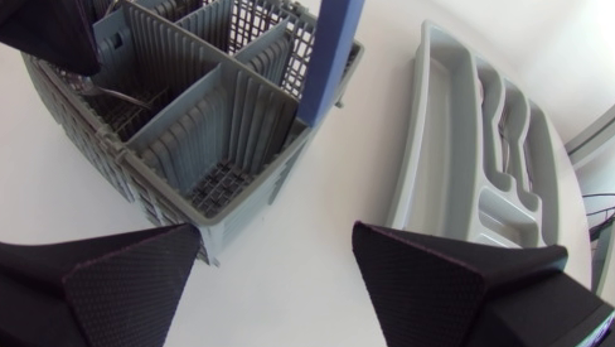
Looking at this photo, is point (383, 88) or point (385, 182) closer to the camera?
point (385, 182)

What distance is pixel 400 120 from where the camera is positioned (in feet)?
1.059

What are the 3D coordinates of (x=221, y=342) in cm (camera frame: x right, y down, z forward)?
(-6.1, 12.8, 18.1)

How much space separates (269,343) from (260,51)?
0.215 metres

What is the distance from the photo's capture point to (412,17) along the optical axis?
1.522ft

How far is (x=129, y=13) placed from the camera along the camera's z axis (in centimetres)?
16.0

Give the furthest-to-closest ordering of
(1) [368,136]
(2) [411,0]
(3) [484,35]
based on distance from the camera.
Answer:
(3) [484,35] > (2) [411,0] > (1) [368,136]

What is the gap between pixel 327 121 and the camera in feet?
0.956

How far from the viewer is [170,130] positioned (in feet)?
0.488

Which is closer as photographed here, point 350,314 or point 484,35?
point 350,314

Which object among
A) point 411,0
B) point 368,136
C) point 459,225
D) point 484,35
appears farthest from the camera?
point 484,35

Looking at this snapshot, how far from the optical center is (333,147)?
28.0cm

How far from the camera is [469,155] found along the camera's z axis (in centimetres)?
28.3

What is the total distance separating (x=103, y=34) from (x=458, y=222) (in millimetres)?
352

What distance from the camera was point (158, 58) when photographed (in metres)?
0.183

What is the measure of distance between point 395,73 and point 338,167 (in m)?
0.180

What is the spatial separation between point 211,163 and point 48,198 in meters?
0.160

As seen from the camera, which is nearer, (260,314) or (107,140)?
(107,140)

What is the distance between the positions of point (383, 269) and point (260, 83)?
11.8cm

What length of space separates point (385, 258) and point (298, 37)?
0.560 ft

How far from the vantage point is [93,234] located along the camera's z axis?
0.181m

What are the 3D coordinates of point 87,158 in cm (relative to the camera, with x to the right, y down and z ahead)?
(-18.8, -1.0, 19.4)

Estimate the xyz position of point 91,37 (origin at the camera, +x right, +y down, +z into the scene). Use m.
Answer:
(-0.126, -0.079, 0.119)
